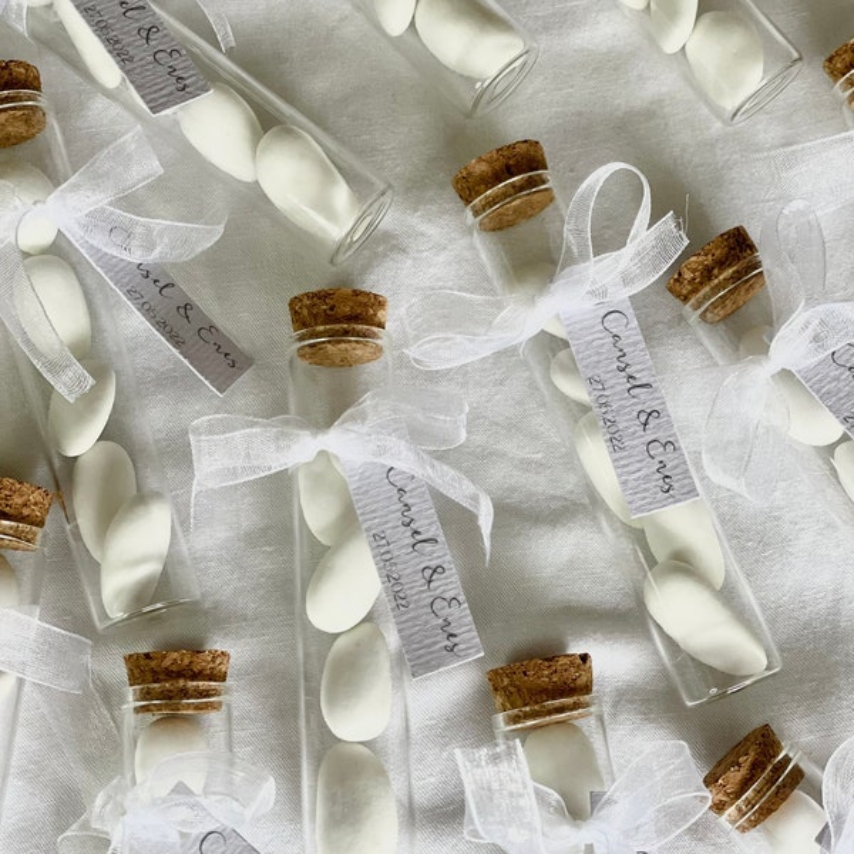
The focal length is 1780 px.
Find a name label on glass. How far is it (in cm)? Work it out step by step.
Position in the image: (629, 409)
Edge pixels: (592, 309), (666, 505)
Size in the image = √((666 - 592)² + (505 - 309)²) = 210 px
Real size ≈ 4.4 cm
Depth = focal length × real size / size in the image = 1780 × 4.4 / 210 = 37.3 cm
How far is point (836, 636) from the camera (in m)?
0.400
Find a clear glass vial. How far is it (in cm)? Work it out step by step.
Position in the image: (655, 537)
Edge pixels: (480, 157), (732, 691)
Size in the image = √((732 - 480)² + (691 - 157)²) = 590 px
Real size ≈ 12.7 cm
Depth = focal length × real size / size in the image = 1780 × 12.7 / 590 = 38.3 cm
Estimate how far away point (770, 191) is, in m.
0.403
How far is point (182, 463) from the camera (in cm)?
40.3
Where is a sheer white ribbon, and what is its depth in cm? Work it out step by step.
Position in the image: (346, 440)
Edge pixels: (192, 443), (460, 443)
Size in the image = 460 - 192 = 268 px
Real size ≈ 5.6 cm
Depth = focal length × real size / size in the image = 1780 × 5.6 / 268 = 37.2 cm
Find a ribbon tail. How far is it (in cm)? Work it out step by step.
Position in the image: (746, 433)
Edge pixels: (743, 494), (750, 360)
Size in the image = √((750 - 743)² + (494 - 360)²) = 134 px
Real size ≈ 2.8 cm
Depth = focal length × real size / size in the image = 1780 × 2.8 / 134 = 37.2 cm
